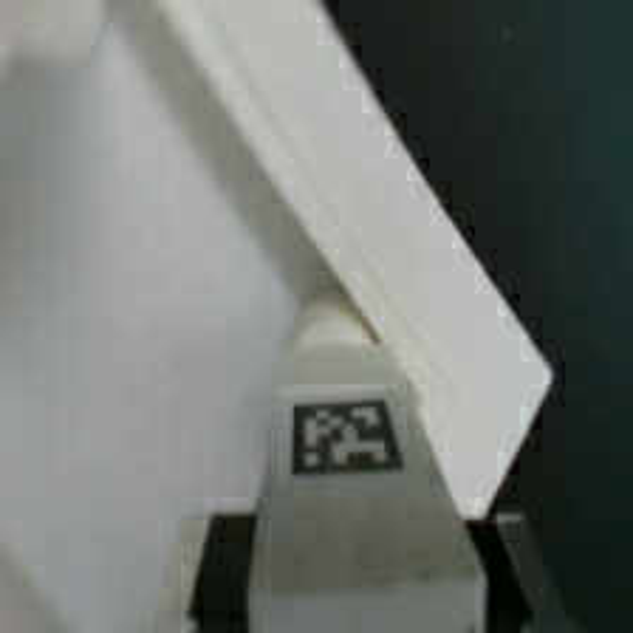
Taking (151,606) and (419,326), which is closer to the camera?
(419,326)

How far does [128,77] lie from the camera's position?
149 mm

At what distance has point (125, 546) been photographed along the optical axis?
0.17 meters

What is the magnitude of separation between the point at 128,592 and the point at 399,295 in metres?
0.12

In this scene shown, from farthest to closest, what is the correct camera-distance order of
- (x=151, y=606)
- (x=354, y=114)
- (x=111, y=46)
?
1. (x=151, y=606)
2. (x=111, y=46)
3. (x=354, y=114)

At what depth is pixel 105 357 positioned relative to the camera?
15.9 cm

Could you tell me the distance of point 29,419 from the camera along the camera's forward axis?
161 millimetres

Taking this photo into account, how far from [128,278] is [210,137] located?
4.0 cm

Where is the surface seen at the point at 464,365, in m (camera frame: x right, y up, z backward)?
(0.043, -0.009, -0.133)

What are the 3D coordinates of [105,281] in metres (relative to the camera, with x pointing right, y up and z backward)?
(-0.075, 0.006, -0.157)

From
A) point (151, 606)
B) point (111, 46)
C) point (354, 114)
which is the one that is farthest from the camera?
point (151, 606)

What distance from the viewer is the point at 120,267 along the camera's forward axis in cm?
15.6

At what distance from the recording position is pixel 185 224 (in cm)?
15.5

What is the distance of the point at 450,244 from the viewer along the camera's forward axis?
129 millimetres

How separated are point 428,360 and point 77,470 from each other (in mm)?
127

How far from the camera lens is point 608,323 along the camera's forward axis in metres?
0.16

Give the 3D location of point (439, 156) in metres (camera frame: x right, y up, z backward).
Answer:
(0.041, 0.030, -0.155)

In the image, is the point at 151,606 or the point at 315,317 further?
the point at 151,606

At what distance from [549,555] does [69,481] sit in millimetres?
179

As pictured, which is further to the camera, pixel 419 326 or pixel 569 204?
pixel 569 204

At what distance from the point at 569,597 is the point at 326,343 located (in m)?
0.12

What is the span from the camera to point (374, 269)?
13.0 centimetres

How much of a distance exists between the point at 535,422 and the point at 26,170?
0.610ft
